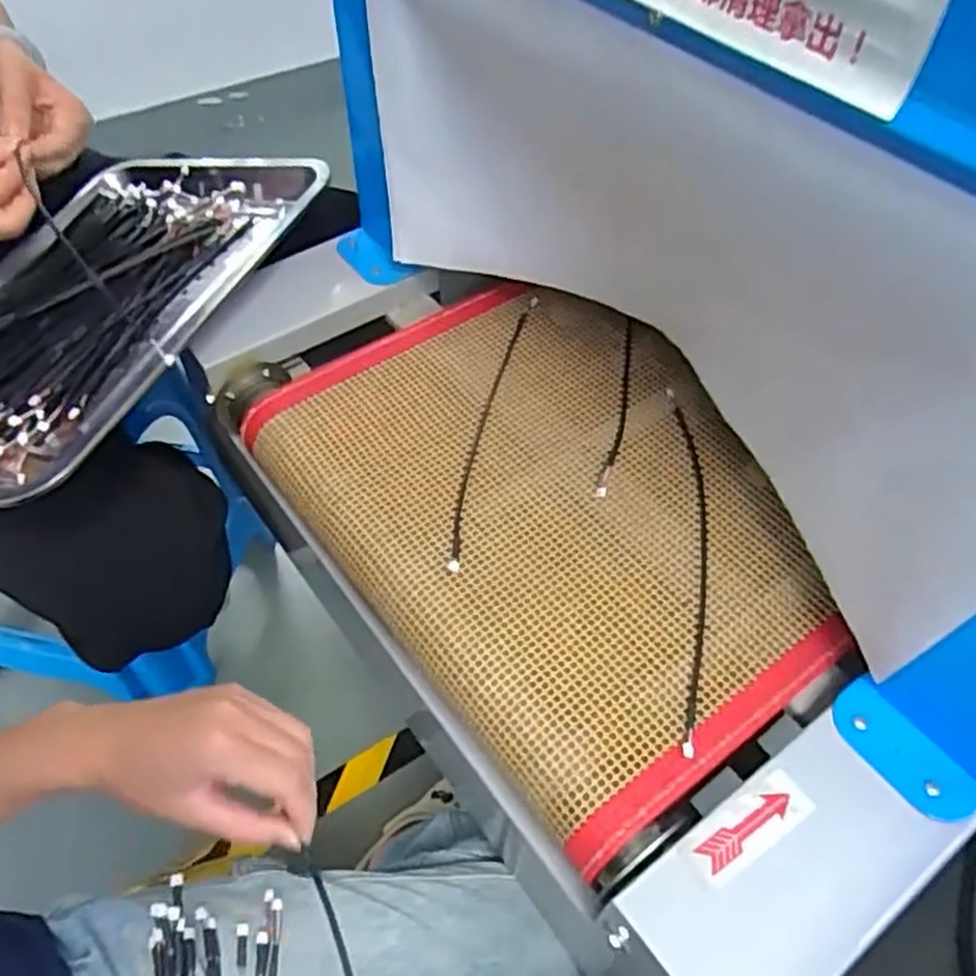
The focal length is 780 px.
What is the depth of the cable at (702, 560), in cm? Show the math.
Edge pixels: (686, 416), (691, 760)
True span: about 22.2 cm
Apparent span = sqrt((691 - 686)^2 + (760 - 416)^2) = 344 px
Depth = focal length * true span / apparent span = 780 * 22.2 / 344 = 50.3 cm
